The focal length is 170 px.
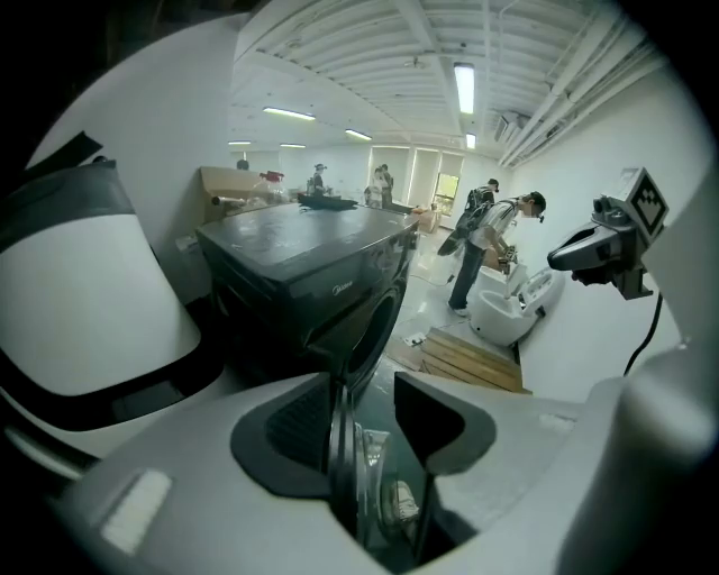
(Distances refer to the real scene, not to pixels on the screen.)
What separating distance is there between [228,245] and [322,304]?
0.711 ft

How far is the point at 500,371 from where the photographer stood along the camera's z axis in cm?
112.1

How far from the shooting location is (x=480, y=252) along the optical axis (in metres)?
1.494

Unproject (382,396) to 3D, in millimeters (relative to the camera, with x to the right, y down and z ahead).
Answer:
(117, 581, 830)

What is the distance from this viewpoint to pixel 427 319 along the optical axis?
5.711ft

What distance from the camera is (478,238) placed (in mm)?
1401

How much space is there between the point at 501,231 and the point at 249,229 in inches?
69.45

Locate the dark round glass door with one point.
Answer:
[335, 449]

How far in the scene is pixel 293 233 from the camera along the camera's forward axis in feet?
1.083

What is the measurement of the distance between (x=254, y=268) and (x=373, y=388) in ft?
2.961

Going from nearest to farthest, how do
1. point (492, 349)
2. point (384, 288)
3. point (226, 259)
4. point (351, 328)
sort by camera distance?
point (226, 259) → point (351, 328) → point (384, 288) → point (492, 349)

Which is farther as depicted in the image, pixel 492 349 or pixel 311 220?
pixel 492 349

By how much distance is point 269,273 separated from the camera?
0.652 ft

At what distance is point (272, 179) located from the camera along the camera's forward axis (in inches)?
30.01

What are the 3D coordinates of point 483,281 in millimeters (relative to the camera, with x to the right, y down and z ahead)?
(1648, -121, 1991)

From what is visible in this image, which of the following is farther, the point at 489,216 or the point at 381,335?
the point at 489,216

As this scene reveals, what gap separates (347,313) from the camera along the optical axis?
0.325m

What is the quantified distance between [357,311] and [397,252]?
18.9cm
